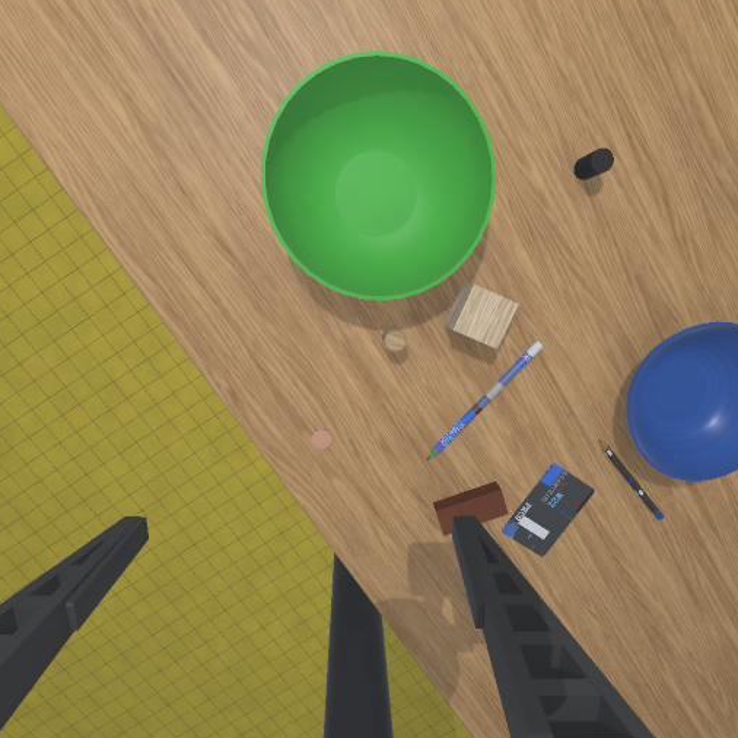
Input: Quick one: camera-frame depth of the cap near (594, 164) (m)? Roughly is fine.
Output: approximately 0.37 meters
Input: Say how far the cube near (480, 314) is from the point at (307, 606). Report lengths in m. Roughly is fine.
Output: approximately 1.07 meters
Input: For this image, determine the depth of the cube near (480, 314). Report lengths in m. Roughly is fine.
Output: approximately 0.38 meters
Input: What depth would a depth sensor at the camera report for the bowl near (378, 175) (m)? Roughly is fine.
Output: approximately 0.39 meters
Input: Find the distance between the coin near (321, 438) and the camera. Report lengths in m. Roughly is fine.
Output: approximately 0.44 meters
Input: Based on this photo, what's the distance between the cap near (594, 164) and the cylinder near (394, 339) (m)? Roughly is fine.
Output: approximately 0.21 meters
